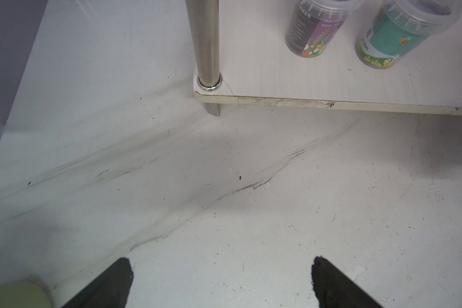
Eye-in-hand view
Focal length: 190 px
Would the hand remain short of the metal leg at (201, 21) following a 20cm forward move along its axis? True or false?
false
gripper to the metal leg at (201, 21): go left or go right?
Left, that's it.
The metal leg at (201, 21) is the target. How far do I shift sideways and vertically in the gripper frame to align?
The gripper should go 1.8cm to the left and 11.5cm up.
